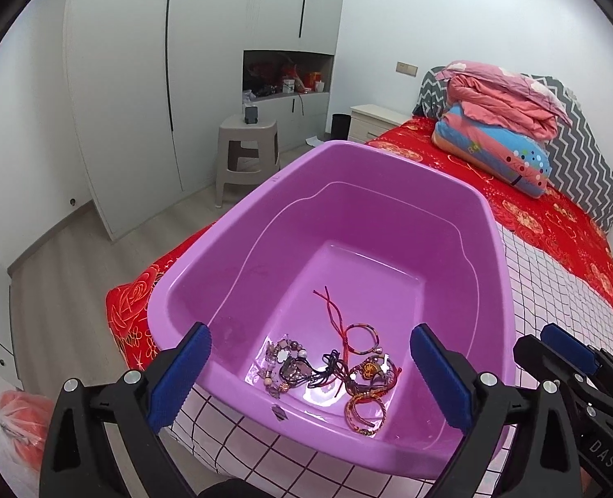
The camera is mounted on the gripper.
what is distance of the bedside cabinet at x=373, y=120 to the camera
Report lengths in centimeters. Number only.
160
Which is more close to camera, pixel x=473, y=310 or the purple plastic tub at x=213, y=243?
purple plastic tub at x=213, y=243
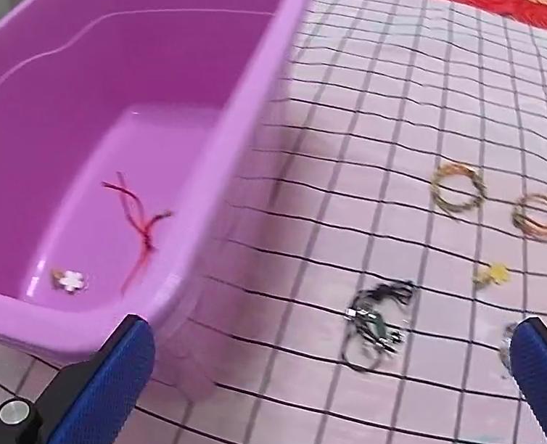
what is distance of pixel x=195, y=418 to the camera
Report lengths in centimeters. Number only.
29
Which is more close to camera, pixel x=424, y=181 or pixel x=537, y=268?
pixel x=537, y=268
